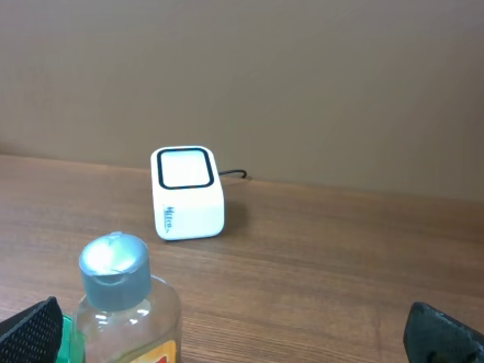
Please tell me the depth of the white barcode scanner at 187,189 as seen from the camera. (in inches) I'd estimate 18.3 inches.
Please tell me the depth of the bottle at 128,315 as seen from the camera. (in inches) I'd estimate 6.6 inches.
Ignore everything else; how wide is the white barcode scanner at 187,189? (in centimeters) I'd put it at 9.0 centimeters.
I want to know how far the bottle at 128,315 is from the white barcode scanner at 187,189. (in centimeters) Roughly 30.2 centimeters.
